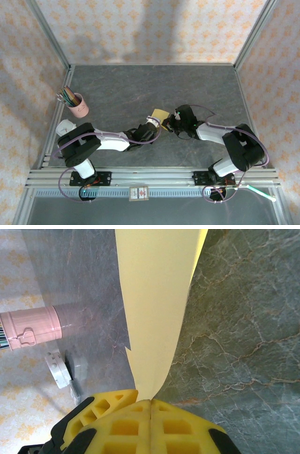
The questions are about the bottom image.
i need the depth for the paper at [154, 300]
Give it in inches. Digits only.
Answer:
5.7
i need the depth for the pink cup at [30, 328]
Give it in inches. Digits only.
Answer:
16.9
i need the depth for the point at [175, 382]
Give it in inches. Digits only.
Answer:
6.0
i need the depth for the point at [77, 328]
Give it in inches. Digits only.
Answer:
13.8
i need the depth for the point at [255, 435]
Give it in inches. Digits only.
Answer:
4.2
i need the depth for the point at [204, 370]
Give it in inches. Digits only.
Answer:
4.9
